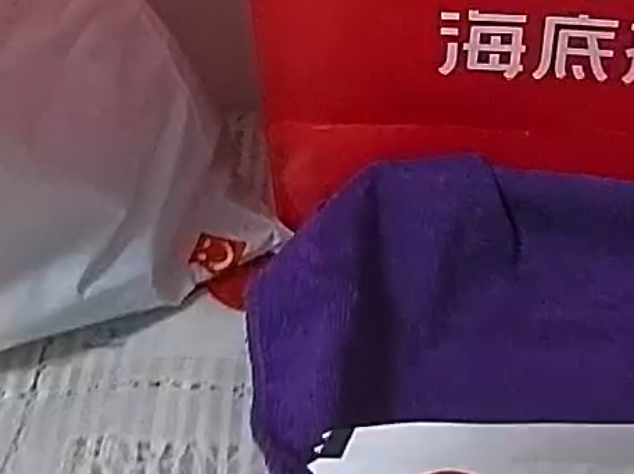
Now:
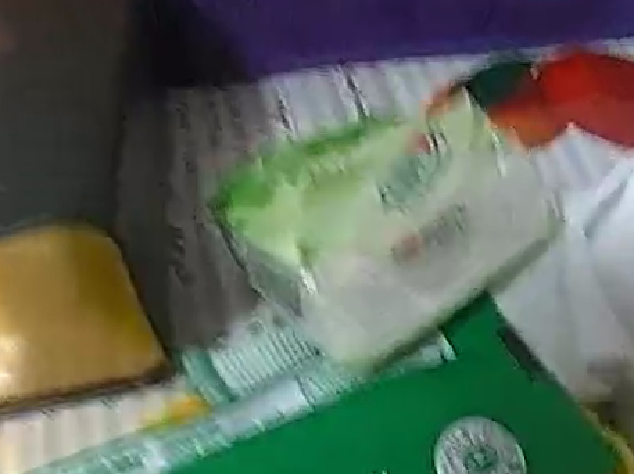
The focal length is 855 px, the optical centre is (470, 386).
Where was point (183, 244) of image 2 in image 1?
out of view
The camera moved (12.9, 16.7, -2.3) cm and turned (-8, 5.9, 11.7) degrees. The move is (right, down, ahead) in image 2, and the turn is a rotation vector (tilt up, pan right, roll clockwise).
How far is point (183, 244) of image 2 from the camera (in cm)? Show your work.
In image 1: out of view, so can't triangulate
Depth by eye ~ 22.4 cm
